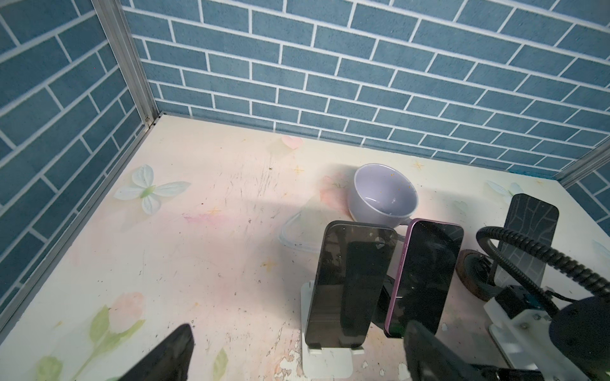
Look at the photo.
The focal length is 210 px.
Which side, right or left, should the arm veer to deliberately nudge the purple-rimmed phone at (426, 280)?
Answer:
Right
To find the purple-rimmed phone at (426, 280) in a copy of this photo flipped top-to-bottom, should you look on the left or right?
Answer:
Right
